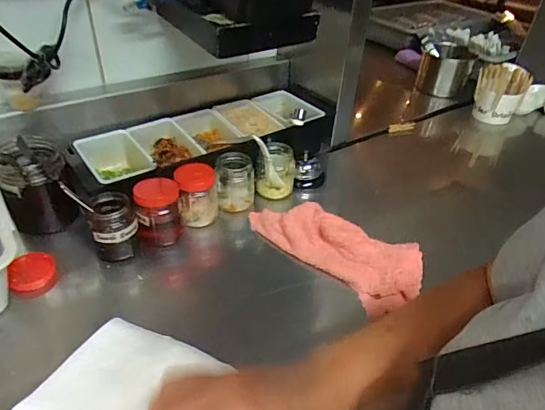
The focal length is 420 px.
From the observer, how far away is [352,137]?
943mm

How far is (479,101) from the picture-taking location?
1053mm

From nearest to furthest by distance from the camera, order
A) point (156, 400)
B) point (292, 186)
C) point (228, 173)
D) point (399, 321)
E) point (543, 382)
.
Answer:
1. point (543, 382)
2. point (156, 400)
3. point (399, 321)
4. point (228, 173)
5. point (292, 186)

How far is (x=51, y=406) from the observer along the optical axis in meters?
0.352

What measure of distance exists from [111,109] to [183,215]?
240mm

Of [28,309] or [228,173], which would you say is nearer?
[28,309]

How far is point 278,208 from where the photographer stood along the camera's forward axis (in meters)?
0.773

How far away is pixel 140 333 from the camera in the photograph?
411mm

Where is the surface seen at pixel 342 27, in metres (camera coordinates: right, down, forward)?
(0.140, -0.355, 0.854)

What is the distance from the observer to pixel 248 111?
848 mm

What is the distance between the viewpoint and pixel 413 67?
54.14 inches

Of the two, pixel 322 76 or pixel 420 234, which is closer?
pixel 322 76

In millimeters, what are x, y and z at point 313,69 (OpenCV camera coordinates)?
(91, -296, 930)

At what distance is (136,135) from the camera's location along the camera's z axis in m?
0.765

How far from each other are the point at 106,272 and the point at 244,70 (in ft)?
1.531

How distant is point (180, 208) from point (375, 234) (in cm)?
66.1

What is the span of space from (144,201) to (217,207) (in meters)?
0.137

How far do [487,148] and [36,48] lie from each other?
1.026 metres

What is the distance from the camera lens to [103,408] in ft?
1.139

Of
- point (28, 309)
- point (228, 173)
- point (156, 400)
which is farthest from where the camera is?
point (228, 173)

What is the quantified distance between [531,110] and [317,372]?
3.558 ft

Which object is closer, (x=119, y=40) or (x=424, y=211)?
(x=119, y=40)

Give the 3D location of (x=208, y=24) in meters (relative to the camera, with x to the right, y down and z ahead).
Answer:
(-0.091, -0.259, 0.613)
